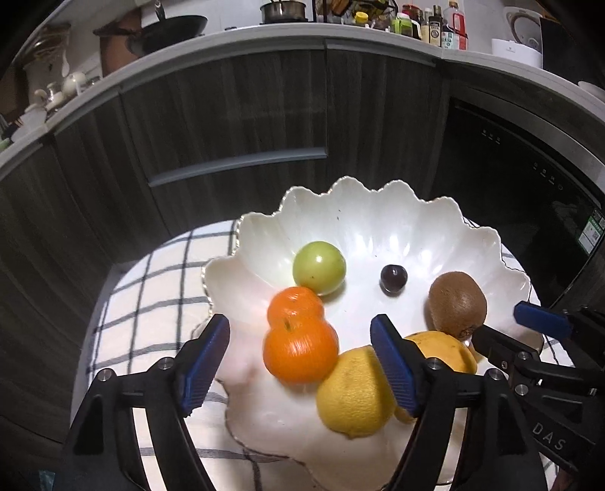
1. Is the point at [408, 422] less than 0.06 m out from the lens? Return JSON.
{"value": false}
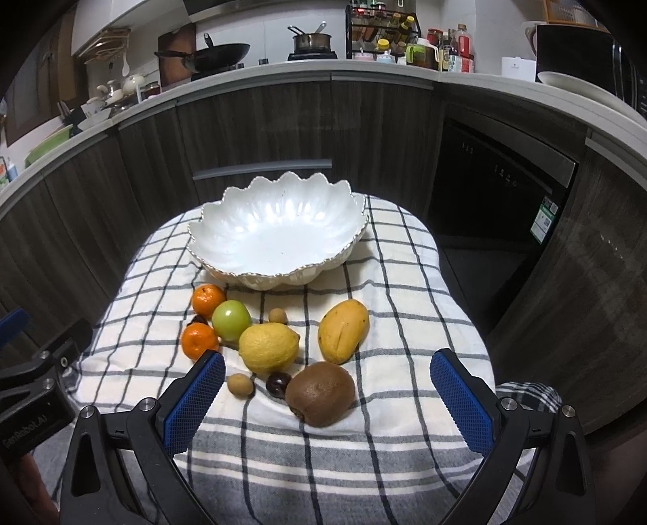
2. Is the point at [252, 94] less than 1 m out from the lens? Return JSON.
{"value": true}
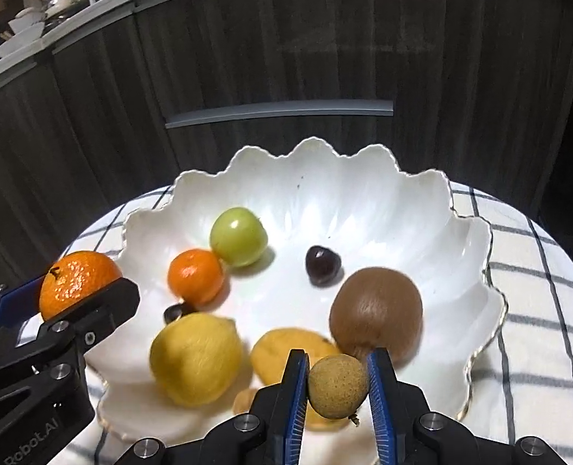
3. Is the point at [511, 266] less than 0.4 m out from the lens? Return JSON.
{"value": true}
